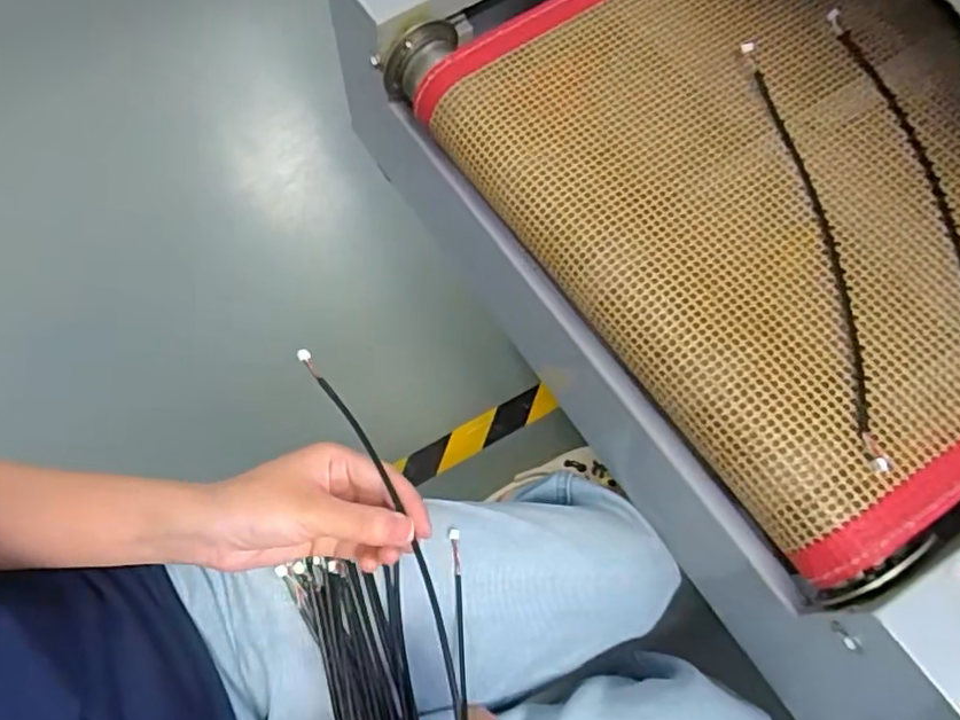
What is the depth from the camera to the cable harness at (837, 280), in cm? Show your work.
Edge pixels: (754, 42), (890, 474)
Physical size across the view: about 26.8 cm
Size in the image = sqrt((890 - 754)^2 + (474 - 42)^2) = 453 px
Focal length: about 690 px
Distance from the camera = focal length * physical size / size in the image = 690 * 26.8 / 453 = 40.8 cm
